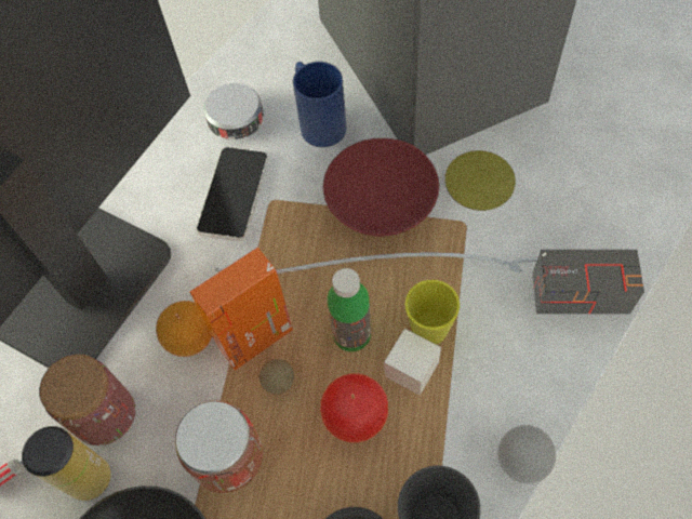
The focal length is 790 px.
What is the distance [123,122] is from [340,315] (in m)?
0.367

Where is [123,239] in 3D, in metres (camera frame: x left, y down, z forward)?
(0.303, -0.027, 1.090)

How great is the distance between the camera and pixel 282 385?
95.5 centimetres

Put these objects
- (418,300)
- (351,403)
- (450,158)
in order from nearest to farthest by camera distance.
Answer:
(351,403), (418,300), (450,158)

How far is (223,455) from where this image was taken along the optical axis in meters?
0.857

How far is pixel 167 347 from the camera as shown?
97.6 centimetres

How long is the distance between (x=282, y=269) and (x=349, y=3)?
15.10 inches

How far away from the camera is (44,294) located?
105.6 cm

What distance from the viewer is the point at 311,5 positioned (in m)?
1.294

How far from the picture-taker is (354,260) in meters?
1.063

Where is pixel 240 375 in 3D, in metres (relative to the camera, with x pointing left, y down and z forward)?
(0.132, 0.147, 0.999)

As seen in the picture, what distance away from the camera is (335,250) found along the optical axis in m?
1.077

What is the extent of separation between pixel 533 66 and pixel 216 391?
2.005 ft

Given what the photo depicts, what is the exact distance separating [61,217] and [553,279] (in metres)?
0.589

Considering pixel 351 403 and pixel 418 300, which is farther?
pixel 418 300

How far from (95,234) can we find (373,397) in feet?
1.519

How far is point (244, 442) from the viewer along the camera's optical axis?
33.95 inches

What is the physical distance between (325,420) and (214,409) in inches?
5.03

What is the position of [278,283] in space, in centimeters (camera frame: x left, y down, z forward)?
(7.7, 2.8, 90.2)

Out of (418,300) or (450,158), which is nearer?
(418,300)

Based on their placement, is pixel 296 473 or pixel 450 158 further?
pixel 450 158

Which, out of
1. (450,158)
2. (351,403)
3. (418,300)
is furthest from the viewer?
(450,158)

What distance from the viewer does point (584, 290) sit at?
3.134 ft
